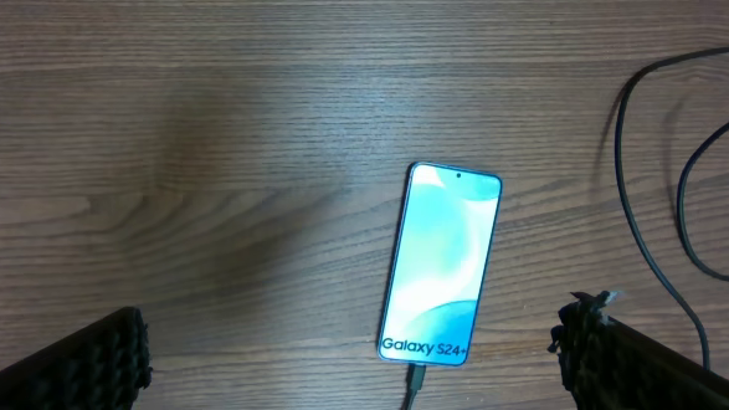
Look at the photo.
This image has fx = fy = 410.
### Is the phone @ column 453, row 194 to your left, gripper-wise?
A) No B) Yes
A)

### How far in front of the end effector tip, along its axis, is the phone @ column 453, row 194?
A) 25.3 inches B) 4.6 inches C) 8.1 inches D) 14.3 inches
C)

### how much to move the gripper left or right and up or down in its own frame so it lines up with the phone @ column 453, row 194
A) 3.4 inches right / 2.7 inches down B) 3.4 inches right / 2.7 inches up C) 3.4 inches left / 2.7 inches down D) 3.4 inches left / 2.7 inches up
A)

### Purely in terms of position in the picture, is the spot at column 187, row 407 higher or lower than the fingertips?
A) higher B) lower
B)

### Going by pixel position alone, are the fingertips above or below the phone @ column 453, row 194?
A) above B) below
B)

